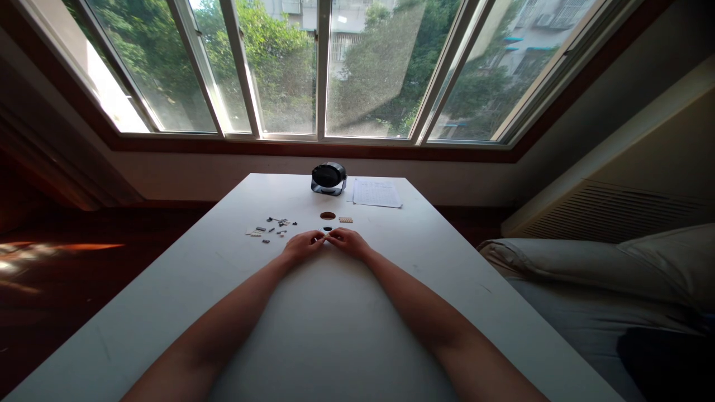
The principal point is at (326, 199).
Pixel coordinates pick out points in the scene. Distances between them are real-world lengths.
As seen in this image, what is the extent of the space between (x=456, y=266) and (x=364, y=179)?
0.657 m

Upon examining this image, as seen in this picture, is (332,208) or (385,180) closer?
(332,208)

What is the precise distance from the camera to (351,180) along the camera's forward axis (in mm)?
969

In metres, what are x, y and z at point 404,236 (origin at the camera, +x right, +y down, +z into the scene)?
(0.256, 0.161, 0.572)

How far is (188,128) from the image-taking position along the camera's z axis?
1299mm

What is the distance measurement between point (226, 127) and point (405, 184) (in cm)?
136.8

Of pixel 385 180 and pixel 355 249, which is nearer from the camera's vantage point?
pixel 355 249

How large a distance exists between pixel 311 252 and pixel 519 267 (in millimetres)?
1118

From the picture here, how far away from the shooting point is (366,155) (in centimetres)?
144.2

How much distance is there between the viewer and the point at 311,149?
138.2 centimetres

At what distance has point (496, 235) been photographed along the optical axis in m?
1.800

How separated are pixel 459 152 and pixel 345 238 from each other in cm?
156.2

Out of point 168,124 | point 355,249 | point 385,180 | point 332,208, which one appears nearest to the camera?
point 355,249

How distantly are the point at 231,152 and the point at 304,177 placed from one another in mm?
903

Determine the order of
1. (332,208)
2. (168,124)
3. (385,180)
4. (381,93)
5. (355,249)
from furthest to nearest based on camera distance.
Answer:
(168,124), (381,93), (385,180), (332,208), (355,249)

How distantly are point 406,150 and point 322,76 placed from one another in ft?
2.841

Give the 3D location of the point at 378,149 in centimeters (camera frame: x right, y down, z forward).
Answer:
(41.7, -53.0, 138.8)

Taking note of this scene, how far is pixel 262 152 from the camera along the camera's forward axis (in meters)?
1.507

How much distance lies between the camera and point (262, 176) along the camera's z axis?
3.294 ft

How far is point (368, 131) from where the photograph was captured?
1.247 metres

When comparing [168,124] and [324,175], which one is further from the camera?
[168,124]

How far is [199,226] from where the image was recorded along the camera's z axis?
60.3 centimetres

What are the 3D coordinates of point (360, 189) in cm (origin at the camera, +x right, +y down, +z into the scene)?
(16.8, -6.6, 86.4)
